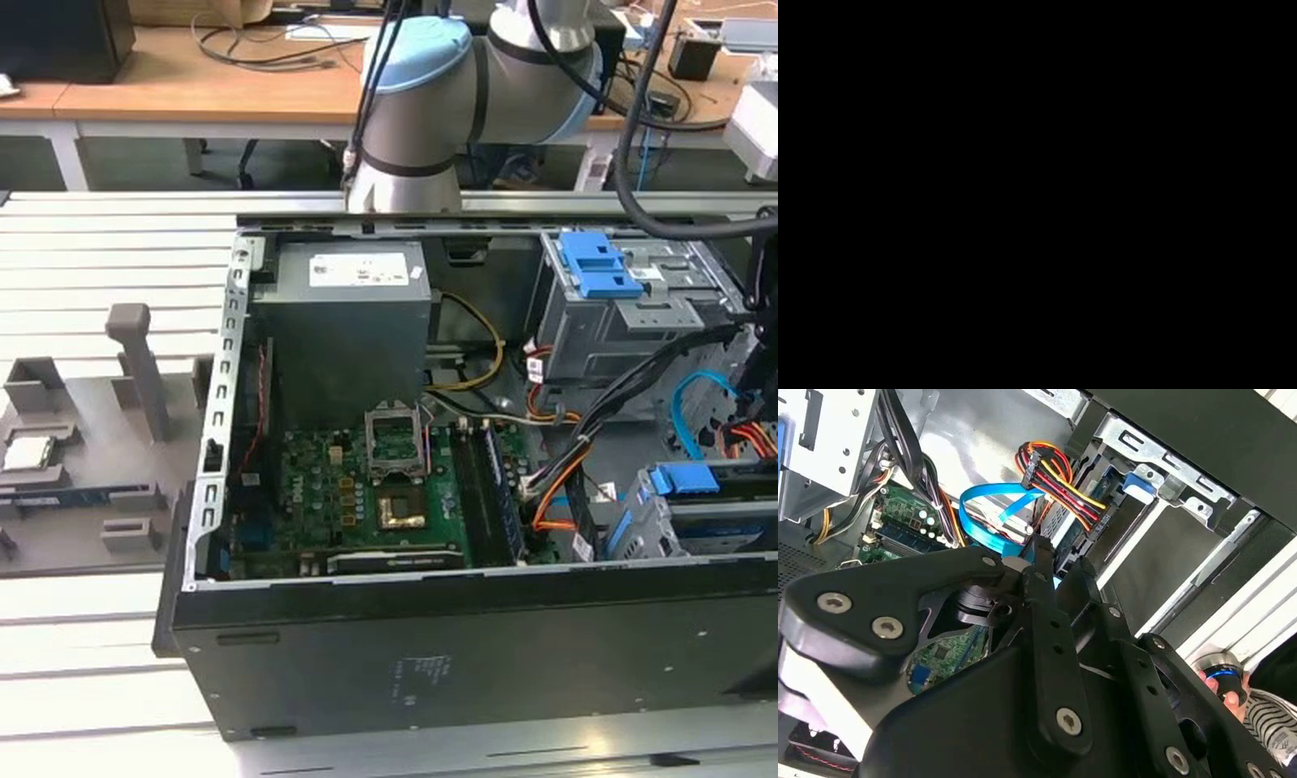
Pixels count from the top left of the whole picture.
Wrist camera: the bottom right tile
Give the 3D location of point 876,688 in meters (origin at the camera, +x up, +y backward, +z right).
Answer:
(-0.022, -0.066, -0.033)

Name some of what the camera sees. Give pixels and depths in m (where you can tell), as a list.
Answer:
- blue data cable [985,490]
- striped sleeve [1272,714]: 0.643 m
- red-yellow power cable [1058,479]

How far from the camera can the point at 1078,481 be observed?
0.735 ft

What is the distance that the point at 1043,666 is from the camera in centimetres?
7.4

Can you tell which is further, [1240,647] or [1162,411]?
[1240,647]

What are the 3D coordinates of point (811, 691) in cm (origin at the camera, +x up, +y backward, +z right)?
(-2.3, -6.7, -4.7)

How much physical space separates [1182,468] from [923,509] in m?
0.248

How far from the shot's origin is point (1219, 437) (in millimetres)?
145

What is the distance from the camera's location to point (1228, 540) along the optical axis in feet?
0.581

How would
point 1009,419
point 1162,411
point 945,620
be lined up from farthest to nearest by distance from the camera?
1. point 1009,419
2. point 1162,411
3. point 945,620

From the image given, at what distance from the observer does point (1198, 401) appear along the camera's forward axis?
138 mm

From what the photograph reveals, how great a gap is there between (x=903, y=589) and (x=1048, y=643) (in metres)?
0.039

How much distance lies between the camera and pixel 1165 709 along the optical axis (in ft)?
0.257

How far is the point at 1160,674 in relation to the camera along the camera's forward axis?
0.356 feet

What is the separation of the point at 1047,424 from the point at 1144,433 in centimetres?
17.7

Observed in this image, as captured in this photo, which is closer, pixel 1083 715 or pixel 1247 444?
pixel 1083 715

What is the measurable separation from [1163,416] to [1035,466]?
6.8 centimetres

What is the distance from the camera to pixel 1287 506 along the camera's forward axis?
6.32 inches
